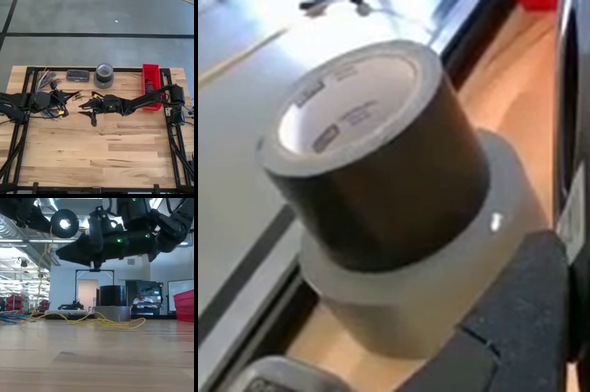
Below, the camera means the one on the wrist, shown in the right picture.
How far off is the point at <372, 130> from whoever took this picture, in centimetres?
37 cm
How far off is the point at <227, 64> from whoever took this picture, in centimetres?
292 cm
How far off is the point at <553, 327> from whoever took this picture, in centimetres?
7 cm
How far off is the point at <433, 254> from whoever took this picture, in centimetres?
40 cm
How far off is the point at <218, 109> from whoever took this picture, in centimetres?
268 cm
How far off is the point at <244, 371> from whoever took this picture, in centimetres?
43 cm
